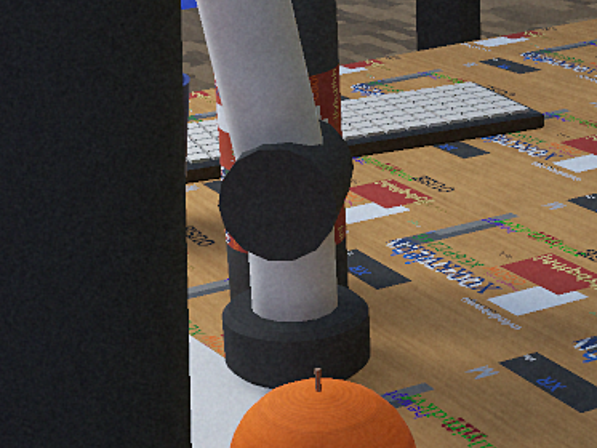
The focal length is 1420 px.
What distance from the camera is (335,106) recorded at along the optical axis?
85.9 centimetres

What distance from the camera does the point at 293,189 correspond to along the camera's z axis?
74.6 cm

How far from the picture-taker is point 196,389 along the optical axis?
78.8cm

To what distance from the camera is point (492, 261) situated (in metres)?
0.954

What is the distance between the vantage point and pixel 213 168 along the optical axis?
1.150 metres

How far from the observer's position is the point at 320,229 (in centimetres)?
75.1

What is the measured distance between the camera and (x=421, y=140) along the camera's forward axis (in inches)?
47.47

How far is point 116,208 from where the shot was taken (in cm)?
23.4

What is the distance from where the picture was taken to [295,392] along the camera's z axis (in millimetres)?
609
